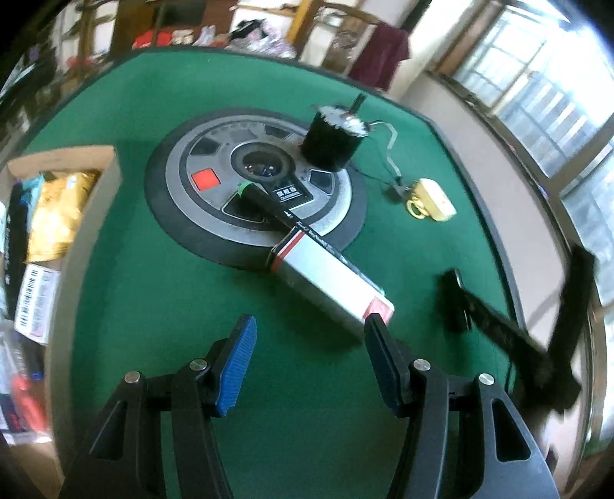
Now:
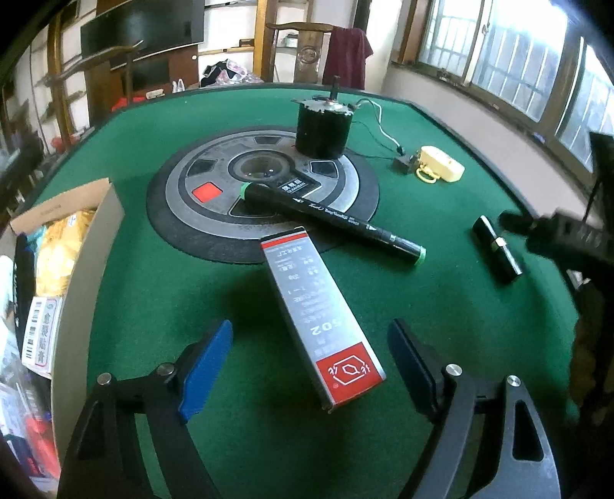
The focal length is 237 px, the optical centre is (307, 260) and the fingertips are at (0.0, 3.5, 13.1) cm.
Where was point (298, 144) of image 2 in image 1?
[304, 146]
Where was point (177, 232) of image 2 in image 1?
[171, 217]
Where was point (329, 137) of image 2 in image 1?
[336, 150]
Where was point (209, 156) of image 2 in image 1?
[215, 137]
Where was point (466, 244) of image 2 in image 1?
[430, 289]
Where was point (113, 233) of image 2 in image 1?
[108, 204]
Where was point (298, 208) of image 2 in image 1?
[285, 222]
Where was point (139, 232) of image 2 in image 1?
[134, 208]
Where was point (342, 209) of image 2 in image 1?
[325, 229]
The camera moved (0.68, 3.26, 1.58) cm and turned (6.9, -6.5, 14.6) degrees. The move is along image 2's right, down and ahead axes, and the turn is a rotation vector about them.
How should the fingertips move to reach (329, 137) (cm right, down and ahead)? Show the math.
Same point in image 1: (336, 150)
Lens distortion: too large to triangulate
Estimated depth ≈ 20.9 cm
Right of the camera ≈ 2.1 cm
Down from the camera ≈ -12.1 cm
Offset = (right, down, depth) - fingertips = (2.1, -12.1, 20.9) - (0.0, 3.5, 13.1) = (2.1, -15.6, 7.8) cm
Between the fingers? no
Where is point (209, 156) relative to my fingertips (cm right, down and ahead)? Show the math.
Same point in image 1: (215, 137)
Lens distortion: significant, but it mostly cancels in the depth
Corrected for the turn = (215, 137) rotated by (-6.9, 6.5, -14.6) degrees = (226, 196)
Shift in y = 196 - 156 = 40 px
Pixels from centre = 196 - 260 = -64 px
Depth = (focal length · move down - pixels from centre · move ahead) / shift = (237 · 3.26 - (-64) · 1.58) / 40 = (772.62 - (-101.12)) / 40 = 873.74 / 40 = 21.8 cm
Right of the camera ≈ -10.4 cm
Down from the camera ≈ -11.0 cm
Offset = (right, down, depth) - fingertips = (-10.4, -11.0, 21.8) - (0.0, 3.5, 13.1) = (-10.4, -14.5, 8.7) cm
Between the fingers? no
